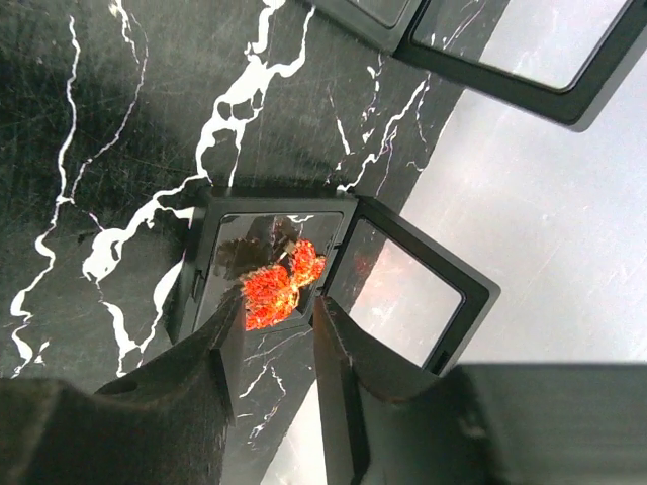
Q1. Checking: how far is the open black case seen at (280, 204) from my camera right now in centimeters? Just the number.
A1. 16

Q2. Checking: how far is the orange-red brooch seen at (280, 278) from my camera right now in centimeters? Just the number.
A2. 17

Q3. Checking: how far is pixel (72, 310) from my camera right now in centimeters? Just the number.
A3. 14

